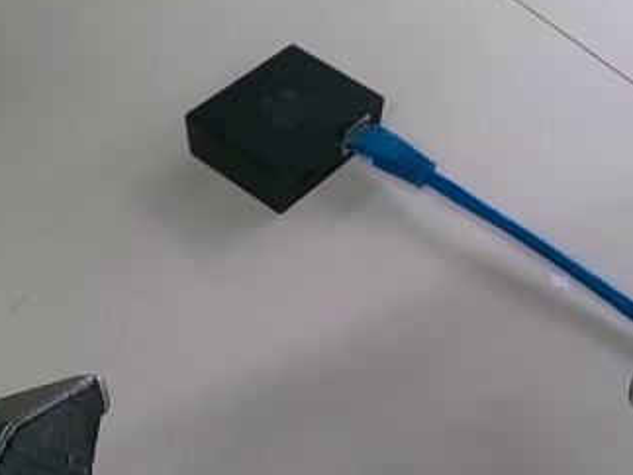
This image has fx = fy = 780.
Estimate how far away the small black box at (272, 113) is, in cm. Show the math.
Actual size: about 4.6 cm
Edge pixels: (235, 82), (338, 168)
Apparent size = sqrt((338 - 235)^2 + (168 - 82)^2) = 134 px
Depth = focal length * actual size / apparent size = 780 * 4.6 / 134 = 26.8 cm
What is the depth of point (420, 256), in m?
0.25
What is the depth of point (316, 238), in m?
0.25
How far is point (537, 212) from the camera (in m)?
0.26
